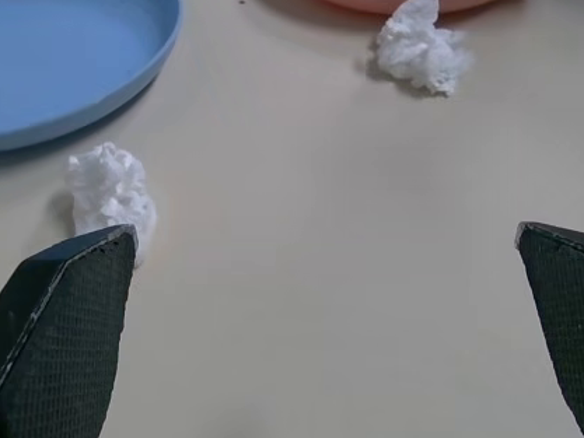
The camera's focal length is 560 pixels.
[INFO] point column 157, row 32 depth (from camera): 12 inches
[INFO] distance from camera to point column 553, row 262: 4 inches
[INFO] camera proximity point column 35, row 41 vs point column 377, row 147: point column 377, row 147
[INFO] nearer the camera, point column 352, row 412 or point column 500, row 28: point column 352, row 412
[INFO] distance from camera to point column 49, row 237: 9 inches
[INFO] direct distance point column 157, row 32–point column 352, row 412: 9 inches
